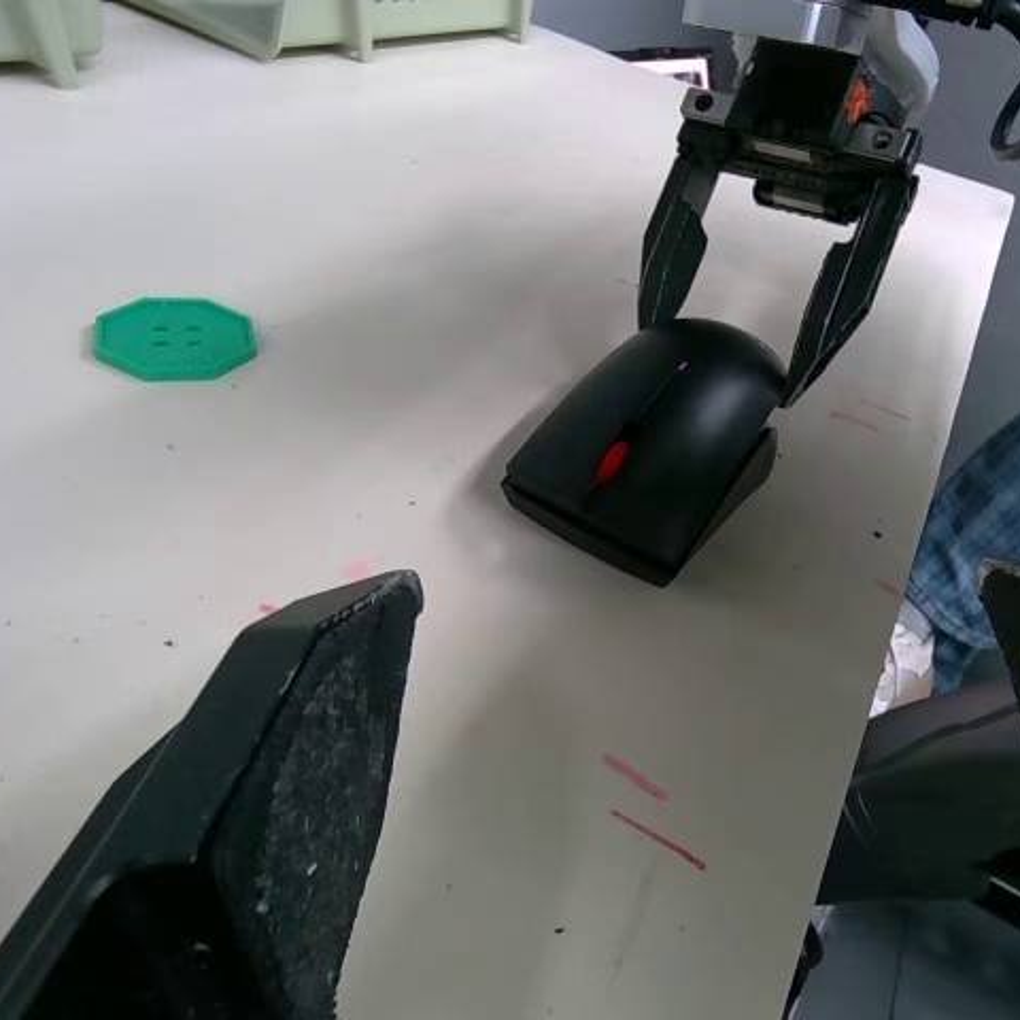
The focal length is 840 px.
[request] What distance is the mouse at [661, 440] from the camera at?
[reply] ~24.2 cm
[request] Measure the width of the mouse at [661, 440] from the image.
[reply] ~6.0 cm
